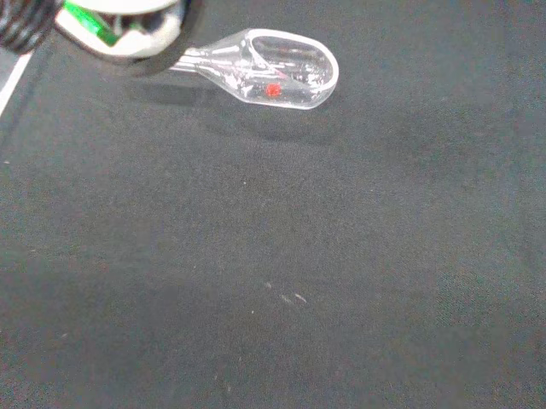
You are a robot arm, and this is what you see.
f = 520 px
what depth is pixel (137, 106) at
27.3 cm.
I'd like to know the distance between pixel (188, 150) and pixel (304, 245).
7.7 cm.
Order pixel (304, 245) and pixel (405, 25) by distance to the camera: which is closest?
Pixel (304, 245).
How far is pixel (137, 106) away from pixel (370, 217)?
13.3 cm.
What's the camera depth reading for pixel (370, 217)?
24.0 cm.
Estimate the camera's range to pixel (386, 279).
22.4 cm.
